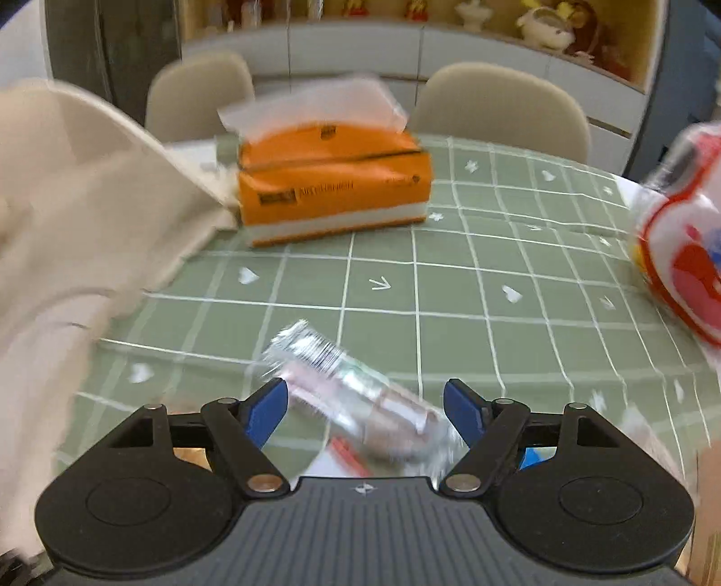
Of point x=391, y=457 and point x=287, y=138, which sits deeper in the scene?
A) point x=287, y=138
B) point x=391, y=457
A)
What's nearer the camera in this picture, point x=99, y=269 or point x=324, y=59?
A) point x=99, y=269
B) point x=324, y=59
A)
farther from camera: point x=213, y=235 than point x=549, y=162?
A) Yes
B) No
B)
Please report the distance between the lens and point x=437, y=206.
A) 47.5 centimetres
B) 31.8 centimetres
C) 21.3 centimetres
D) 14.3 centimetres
B)
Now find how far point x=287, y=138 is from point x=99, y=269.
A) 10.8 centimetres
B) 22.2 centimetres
B)
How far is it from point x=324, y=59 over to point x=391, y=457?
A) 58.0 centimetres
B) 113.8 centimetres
B)
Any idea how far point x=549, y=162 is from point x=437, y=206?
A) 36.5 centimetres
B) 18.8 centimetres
B)
